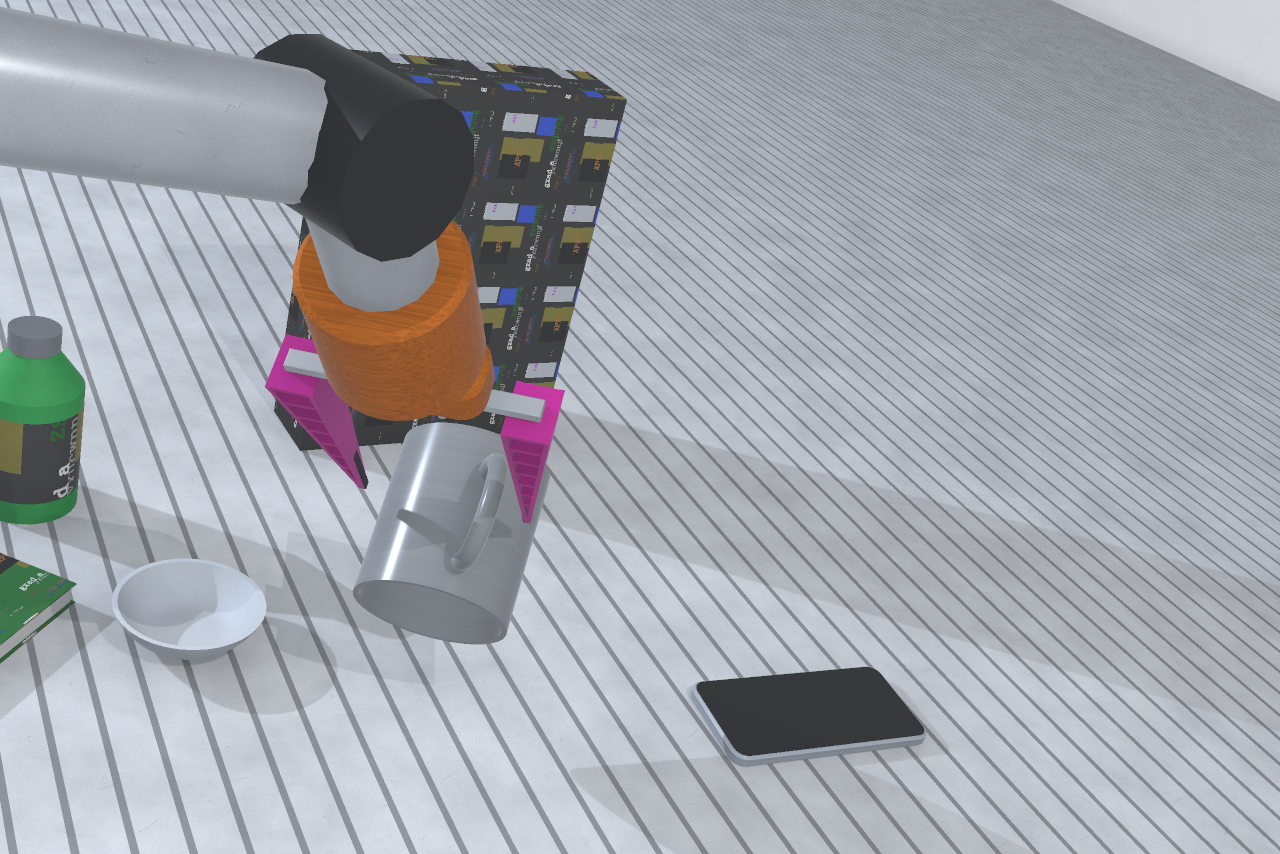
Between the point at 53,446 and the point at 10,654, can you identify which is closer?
the point at 10,654

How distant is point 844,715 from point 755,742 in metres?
0.076

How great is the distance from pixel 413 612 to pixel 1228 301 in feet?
5.071

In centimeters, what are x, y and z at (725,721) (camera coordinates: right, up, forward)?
(5.2, -18.1, 84.9)

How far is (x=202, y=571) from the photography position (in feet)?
2.720

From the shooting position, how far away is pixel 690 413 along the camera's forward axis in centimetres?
122.1

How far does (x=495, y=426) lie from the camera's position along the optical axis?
43.05 inches

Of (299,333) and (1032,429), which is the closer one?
(299,333)

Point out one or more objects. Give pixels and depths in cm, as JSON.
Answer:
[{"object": "bottle", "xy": [38, 423], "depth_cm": 82.5}, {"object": "bowl", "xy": [188, 607], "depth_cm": 82.1}]

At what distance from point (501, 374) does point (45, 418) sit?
349mm

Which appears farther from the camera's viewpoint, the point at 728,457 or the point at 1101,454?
the point at 1101,454

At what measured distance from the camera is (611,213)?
5.328 ft

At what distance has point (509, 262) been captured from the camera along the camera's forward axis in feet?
3.335

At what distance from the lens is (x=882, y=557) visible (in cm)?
108.7

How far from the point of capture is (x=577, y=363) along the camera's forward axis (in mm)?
1251

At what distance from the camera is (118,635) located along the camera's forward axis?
0.791 metres

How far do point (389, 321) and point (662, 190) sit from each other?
4.135 ft

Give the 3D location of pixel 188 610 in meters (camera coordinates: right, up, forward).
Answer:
(-0.267, -0.109, 0.819)
